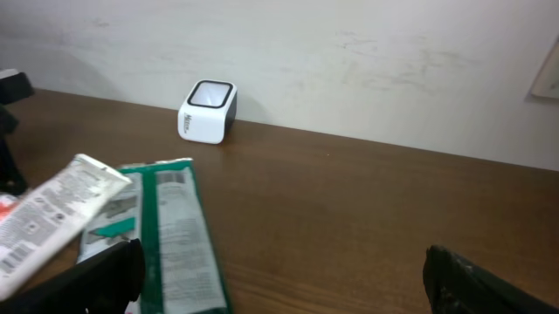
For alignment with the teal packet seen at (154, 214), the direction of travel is left.
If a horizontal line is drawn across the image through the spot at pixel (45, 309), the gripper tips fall above it.
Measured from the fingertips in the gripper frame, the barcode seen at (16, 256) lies 24.6 cm left, 12.5 cm down and 12.8 cm forward.
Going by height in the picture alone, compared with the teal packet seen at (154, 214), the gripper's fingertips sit lower.
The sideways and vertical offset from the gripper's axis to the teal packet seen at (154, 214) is 15.6 cm left and 14.3 cm down.
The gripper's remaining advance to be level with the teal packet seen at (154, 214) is 22.0 cm.
